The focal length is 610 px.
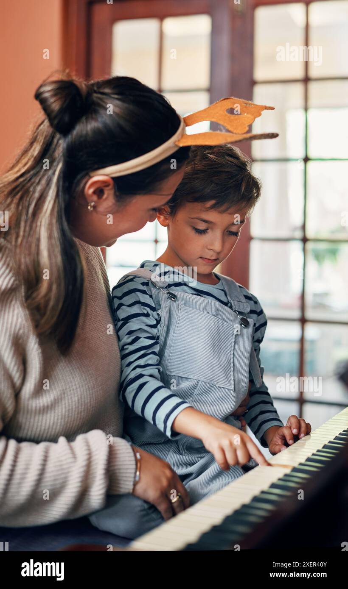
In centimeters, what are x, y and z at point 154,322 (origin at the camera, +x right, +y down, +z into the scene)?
(-4, 6, 123)

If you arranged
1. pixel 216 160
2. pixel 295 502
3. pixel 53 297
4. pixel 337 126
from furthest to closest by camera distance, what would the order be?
pixel 337 126, pixel 216 160, pixel 53 297, pixel 295 502

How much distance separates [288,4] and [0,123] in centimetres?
146

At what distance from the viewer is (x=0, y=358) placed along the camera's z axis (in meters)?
0.88

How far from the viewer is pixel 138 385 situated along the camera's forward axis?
111 centimetres

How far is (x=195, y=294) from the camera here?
4.40ft

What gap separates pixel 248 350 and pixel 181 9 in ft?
7.03

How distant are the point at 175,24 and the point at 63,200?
228cm

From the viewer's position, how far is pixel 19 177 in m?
0.98

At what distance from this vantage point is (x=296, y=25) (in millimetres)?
2789

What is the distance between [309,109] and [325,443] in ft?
7.16

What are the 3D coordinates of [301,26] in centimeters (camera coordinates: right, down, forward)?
(58, -122, 279)

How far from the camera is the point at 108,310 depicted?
121 cm

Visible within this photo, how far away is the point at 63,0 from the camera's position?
2.90 meters

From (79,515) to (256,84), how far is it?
2.39m

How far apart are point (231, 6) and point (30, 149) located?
215cm

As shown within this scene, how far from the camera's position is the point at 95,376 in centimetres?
104

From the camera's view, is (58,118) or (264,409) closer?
(58,118)

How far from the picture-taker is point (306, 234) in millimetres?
2871

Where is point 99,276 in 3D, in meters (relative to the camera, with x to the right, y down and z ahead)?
(-0.15, -0.04, 1.24)

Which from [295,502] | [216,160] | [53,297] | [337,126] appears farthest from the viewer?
[337,126]

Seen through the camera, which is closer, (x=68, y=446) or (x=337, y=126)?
(x=68, y=446)

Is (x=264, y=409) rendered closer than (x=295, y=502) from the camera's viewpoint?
No
